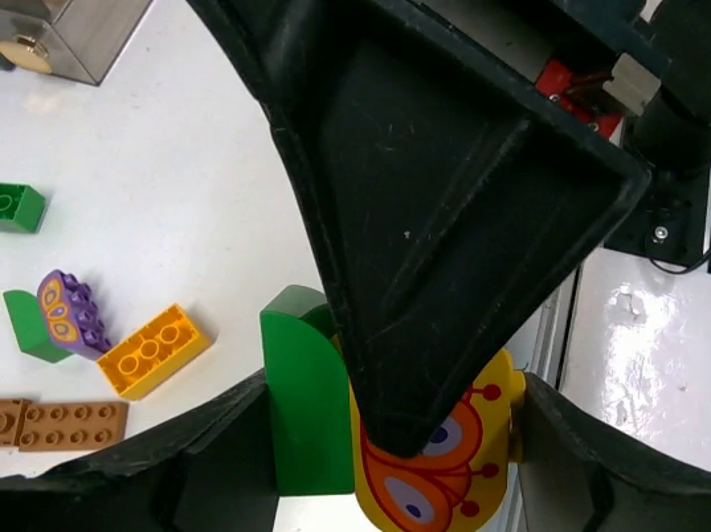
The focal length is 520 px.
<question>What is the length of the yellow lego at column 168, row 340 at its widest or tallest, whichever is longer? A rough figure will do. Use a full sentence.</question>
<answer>Tip to tip, the yellow lego at column 168, row 340 measures about 63 mm.</answer>
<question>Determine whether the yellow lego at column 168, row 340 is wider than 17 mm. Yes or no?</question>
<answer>Yes.</answer>
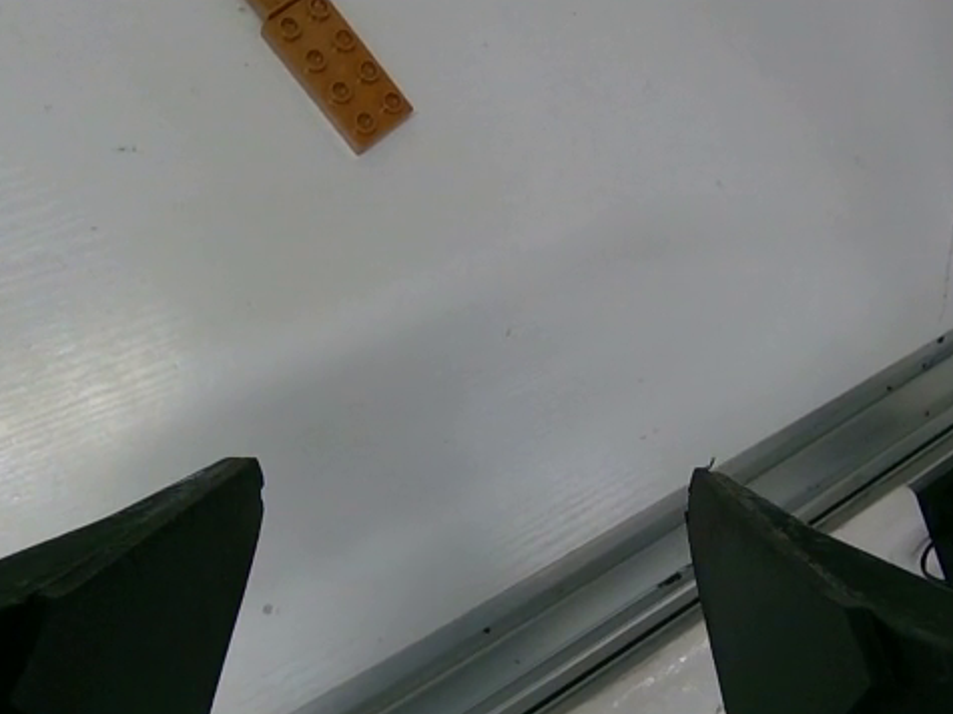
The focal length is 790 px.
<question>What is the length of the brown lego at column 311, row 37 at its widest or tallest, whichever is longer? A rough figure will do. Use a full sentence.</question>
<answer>Tip to tip, the brown lego at column 311, row 37 measures about 63 mm.</answer>
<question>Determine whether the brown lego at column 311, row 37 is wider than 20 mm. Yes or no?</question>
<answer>Yes.</answer>
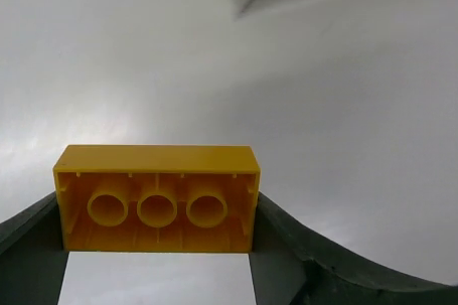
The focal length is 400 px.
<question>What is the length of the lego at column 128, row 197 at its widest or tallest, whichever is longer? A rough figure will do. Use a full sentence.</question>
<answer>Tip to tip, the lego at column 128, row 197 measures about 63 mm.</answer>
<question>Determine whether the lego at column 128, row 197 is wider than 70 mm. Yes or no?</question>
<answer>No.</answer>
